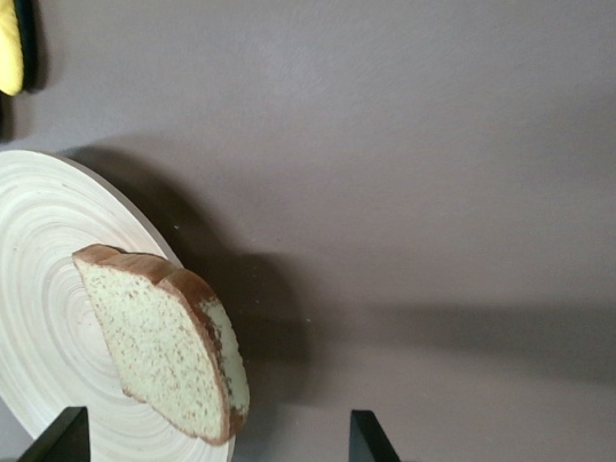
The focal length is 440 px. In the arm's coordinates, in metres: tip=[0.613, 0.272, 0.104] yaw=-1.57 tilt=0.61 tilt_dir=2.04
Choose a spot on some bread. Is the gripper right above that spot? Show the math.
Bread: pixel (163, 348)
Spot straight below the gripper: (329, 307)
Gap right in the picture ≈ -0.073 m
Gap up in the picture ≈ -0.019 m
Picture right, in the arm's axes = (cos(yaw), sin(yaw)) = (cos(-1.57), sin(-1.57)) = (0.001, -1.000)
Picture up, in the arm's axes = (-sin(yaw), cos(yaw)) = (1.000, 0.001)
Move = gap right × picture right + gap up × picture up = -0.073 × (0.001, -1.000) + (-0.019) × (1.000, 0.001) = (-0.019, 0.073) m
Goal = tip + move = (0.613, 0.272) + (-0.019, 0.073) = (0.594, 0.345) m
Length of the move = √((-0.019)² + 0.073²) = 0.075 m
Lined up (within 0.02 m)? 0.075 ≥ 0.02, so no
